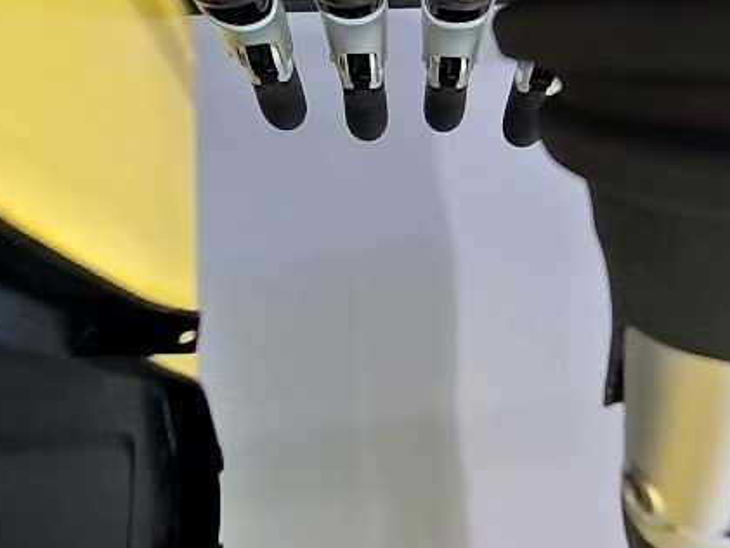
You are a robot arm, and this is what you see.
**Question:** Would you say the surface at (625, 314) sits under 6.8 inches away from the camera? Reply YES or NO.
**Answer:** YES

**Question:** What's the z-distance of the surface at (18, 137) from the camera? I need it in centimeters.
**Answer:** ~19.1 centimeters

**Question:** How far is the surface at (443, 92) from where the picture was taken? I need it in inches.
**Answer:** ~6.8 inches

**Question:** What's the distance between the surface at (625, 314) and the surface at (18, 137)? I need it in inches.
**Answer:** ~7.9 inches

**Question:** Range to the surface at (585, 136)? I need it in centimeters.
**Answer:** ~6.3 centimeters

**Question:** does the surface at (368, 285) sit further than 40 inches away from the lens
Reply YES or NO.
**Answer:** NO

